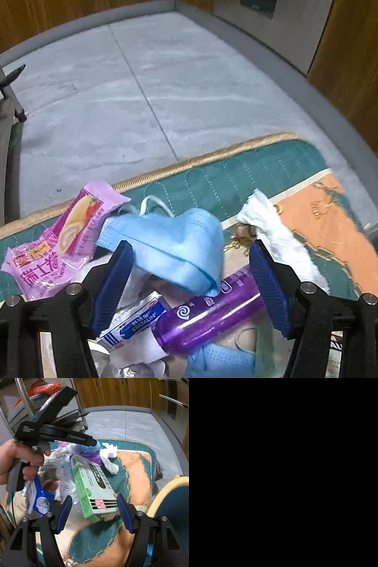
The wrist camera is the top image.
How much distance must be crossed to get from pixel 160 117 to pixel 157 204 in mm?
443

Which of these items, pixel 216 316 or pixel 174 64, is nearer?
pixel 216 316

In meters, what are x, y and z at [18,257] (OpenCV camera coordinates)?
(-0.133, 0.053, 0.130)

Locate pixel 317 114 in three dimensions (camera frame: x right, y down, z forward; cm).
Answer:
(38.3, -22.5, 55.7)

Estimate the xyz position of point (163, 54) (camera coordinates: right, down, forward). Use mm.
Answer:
(-102, -538, 768)

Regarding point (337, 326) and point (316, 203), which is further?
point (316, 203)

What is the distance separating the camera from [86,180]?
472 mm

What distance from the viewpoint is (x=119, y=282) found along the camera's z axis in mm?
90

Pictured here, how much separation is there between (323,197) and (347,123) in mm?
440

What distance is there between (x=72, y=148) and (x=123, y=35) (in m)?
0.76

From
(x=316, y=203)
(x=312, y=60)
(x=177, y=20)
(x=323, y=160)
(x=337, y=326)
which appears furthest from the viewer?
(x=177, y=20)

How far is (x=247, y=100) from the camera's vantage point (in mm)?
620

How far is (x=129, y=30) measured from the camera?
3.043 ft

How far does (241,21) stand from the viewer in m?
0.67

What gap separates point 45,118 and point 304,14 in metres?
0.83

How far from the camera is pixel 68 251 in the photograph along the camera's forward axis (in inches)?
5.60

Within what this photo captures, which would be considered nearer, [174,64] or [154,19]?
[174,64]

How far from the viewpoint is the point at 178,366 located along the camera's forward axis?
121 mm

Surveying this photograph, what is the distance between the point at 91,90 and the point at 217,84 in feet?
1.37

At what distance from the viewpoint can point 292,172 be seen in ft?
0.66

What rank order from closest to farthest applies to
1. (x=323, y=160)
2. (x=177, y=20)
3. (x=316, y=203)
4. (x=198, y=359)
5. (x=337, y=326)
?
(x=337, y=326)
(x=198, y=359)
(x=316, y=203)
(x=323, y=160)
(x=177, y=20)

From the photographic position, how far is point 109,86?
0.65m

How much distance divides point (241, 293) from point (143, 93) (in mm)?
640
